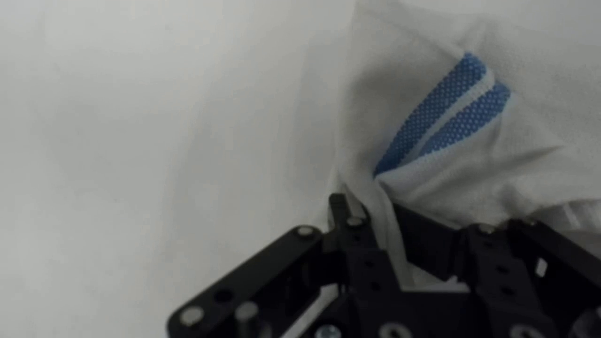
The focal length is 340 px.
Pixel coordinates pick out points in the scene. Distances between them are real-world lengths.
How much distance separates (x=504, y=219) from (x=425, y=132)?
45 mm

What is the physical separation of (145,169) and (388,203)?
169mm

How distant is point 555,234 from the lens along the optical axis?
0.386 feet

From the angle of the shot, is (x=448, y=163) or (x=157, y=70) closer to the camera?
(x=448, y=163)

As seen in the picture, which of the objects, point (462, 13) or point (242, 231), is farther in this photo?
point (242, 231)

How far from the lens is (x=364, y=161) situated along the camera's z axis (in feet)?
0.502

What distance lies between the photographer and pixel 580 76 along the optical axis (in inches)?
5.13

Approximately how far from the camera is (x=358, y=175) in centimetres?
15.1

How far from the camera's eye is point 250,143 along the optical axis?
0.656 feet

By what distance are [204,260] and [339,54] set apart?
151 mm

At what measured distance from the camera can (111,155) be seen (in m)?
0.247

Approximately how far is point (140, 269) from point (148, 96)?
12.2cm

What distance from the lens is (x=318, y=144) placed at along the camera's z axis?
7.27 inches

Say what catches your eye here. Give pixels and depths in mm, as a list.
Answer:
- towel (517, 140): 133 mm

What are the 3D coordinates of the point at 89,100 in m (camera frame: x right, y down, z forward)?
(-0.152, -0.050, 0.249)

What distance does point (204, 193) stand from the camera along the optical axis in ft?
0.712

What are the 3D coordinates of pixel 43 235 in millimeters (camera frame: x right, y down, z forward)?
(-216, 55, 289)

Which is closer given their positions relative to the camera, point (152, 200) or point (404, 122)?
point (404, 122)
